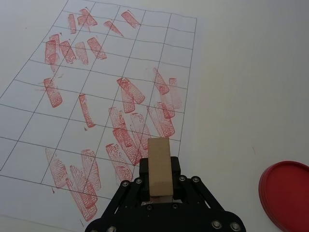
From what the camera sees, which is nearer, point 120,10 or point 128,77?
point 128,77

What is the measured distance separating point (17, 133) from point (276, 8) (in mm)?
359

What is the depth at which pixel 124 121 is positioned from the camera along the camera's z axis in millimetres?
200

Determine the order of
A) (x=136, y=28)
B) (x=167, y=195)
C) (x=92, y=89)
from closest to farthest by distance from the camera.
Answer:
(x=167, y=195) < (x=92, y=89) < (x=136, y=28)

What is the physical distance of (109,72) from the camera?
0.708ft

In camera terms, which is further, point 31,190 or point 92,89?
point 92,89

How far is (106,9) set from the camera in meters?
0.250

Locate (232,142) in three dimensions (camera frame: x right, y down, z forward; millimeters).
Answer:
(80, 27, 195)

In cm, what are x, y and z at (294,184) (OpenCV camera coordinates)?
(13.6, 6.7, 18.4)

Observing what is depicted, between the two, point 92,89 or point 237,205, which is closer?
point 237,205

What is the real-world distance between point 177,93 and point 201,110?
31 mm

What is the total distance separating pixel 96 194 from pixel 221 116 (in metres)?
0.147

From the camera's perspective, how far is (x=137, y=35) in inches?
9.25

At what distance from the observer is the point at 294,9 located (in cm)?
26.4

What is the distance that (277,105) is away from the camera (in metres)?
0.211

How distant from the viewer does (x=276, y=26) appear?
0.251 m

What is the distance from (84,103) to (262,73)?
0.680 ft

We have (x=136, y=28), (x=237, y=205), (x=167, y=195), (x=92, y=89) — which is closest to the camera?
(x=167, y=195)

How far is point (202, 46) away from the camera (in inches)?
9.13

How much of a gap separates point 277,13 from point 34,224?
37.3 centimetres

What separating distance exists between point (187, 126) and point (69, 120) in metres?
0.123

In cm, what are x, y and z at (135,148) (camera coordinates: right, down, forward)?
(-2.0, 3.2, 19.0)

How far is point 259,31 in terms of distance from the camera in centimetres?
24.6
